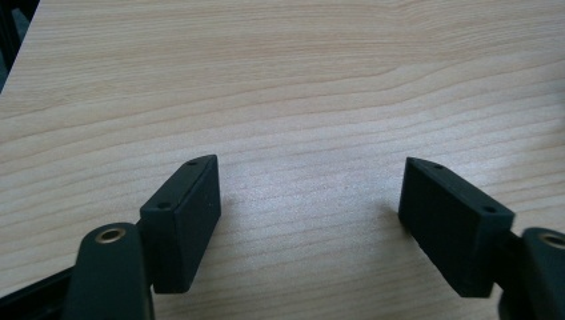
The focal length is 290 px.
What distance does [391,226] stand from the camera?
10.5cm

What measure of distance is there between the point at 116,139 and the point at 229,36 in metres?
0.08

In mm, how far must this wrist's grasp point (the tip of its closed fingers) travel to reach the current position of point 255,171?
21

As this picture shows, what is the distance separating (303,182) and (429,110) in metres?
0.07

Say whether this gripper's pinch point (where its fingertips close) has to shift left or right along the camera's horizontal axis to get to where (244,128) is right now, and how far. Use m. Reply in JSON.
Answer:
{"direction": "left", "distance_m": 0.026}

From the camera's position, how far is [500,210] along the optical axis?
63mm

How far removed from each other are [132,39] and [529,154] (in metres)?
0.20

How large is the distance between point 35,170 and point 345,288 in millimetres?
128

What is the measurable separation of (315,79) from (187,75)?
0.205 feet

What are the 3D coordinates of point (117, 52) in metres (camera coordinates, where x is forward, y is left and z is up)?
(0.148, 0.085, 0.056)

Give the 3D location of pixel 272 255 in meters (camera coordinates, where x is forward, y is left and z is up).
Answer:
(0.100, 0.004, -0.033)

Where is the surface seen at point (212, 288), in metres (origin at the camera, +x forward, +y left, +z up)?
(0.095, 0.023, -0.042)

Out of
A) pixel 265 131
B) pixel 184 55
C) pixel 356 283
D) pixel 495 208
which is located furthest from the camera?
pixel 184 55

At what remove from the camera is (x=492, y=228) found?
0.06m

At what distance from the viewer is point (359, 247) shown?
0.10 m

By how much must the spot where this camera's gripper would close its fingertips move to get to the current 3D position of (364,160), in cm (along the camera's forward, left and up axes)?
(0.5, -2.4, 0.7)

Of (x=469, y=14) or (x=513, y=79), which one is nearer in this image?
(x=513, y=79)

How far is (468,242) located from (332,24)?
0.13m

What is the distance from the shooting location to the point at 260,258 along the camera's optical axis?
0.10 meters

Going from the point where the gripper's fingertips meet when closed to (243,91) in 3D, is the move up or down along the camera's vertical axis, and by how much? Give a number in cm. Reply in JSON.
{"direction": "up", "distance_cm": 4.0}

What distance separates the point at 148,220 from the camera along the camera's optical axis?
0.06 m

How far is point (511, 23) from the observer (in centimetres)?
16.1

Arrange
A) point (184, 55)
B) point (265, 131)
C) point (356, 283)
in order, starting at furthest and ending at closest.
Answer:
point (184, 55), point (265, 131), point (356, 283)

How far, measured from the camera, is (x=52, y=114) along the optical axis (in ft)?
0.42

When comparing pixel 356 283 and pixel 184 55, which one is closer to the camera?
pixel 356 283

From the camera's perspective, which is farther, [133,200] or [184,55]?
[184,55]

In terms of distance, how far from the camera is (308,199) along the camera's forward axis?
0.11m
